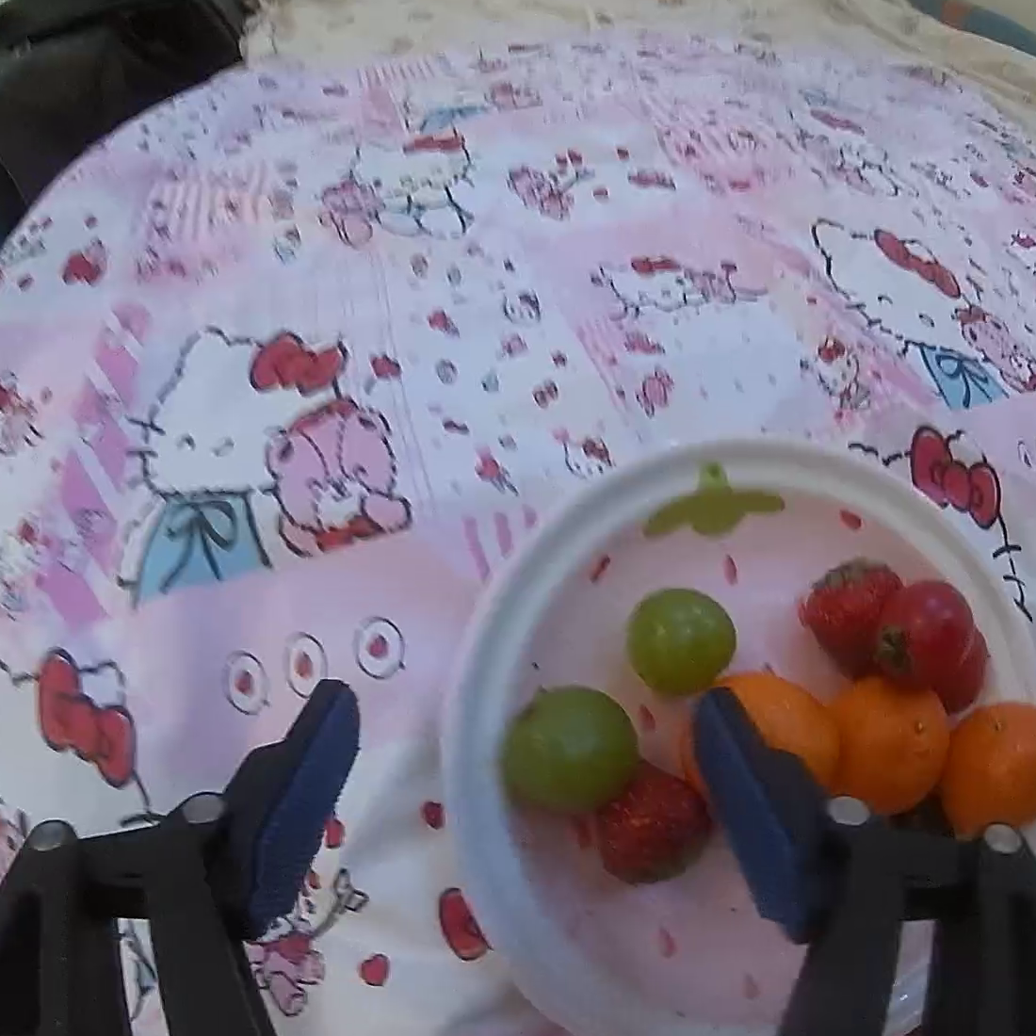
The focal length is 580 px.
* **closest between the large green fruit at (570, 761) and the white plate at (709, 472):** The large green fruit
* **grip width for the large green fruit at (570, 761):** 3.4 centimetres
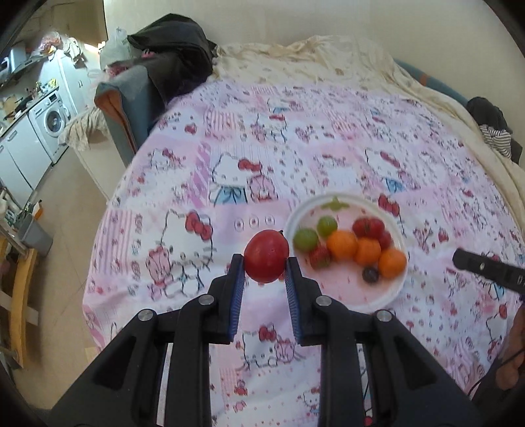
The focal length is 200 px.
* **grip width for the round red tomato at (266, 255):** 2.8 centimetres
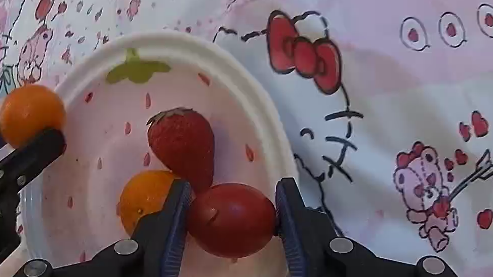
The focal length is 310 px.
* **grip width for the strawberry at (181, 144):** 4.1 centimetres
